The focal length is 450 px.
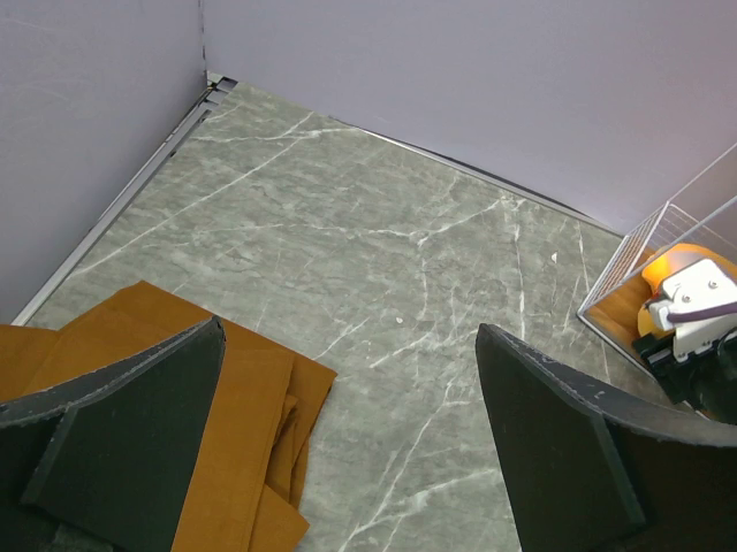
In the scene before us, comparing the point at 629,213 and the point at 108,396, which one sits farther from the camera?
the point at 629,213

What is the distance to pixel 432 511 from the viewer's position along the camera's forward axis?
402 millimetres

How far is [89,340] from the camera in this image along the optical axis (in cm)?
35.2

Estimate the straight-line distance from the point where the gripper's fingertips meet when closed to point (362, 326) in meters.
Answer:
0.336

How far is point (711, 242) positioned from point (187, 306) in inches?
26.39

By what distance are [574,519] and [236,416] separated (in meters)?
0.299

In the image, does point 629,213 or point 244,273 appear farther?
point 629,213

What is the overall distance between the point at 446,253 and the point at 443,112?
0.201 meters

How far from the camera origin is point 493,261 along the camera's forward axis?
57.6 centimetres

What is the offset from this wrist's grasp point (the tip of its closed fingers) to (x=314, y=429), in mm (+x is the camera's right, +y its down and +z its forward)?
(-42, 122, 266)

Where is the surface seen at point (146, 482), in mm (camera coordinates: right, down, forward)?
(-49, 45, 99)

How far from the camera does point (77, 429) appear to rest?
76 millimetres

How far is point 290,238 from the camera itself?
1.713 feet

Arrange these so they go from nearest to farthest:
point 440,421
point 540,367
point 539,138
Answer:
point 540,367 < point 440,421 < point 539,138

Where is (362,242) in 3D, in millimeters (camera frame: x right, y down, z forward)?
(-6, -44, 543)

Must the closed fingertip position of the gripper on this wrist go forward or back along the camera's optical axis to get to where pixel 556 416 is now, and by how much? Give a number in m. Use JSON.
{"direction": "back", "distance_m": 0.064}

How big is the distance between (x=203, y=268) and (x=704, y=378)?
47.7 cm

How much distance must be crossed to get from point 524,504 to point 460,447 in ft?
1.177

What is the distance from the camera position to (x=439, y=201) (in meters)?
0.610

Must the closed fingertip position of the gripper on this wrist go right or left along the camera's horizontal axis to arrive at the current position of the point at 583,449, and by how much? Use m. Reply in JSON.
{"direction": "right", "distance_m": 0.042}

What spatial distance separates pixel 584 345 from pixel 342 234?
0.321 m

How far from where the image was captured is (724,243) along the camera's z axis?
598 mm

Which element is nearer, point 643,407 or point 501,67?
point 643,407

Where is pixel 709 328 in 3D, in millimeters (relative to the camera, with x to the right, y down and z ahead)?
(277, 40, 360)

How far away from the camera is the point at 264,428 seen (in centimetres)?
33.8

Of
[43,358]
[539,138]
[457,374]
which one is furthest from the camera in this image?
[539,138]

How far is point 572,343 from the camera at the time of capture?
0.538 metres
